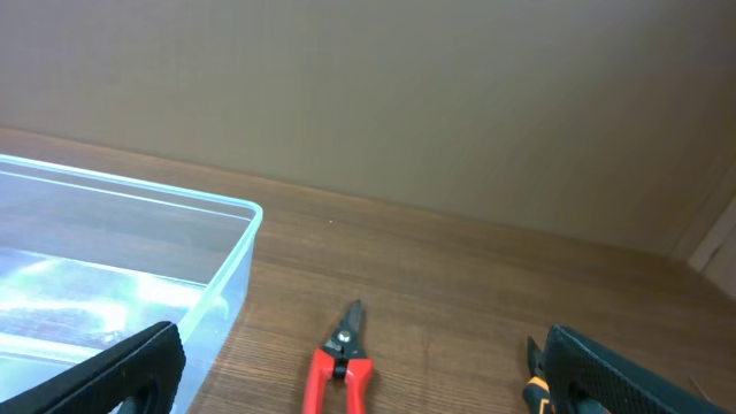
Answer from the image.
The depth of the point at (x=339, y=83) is 0.56m.
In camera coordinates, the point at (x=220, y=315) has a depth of 0.27m.
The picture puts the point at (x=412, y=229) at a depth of 0.57m.
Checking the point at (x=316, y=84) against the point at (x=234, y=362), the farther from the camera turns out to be the point at (x=316, y=84).
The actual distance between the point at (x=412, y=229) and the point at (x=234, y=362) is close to 0.33m.
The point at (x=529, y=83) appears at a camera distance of 0.54m.
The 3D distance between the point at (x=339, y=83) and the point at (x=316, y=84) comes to 0.04m.
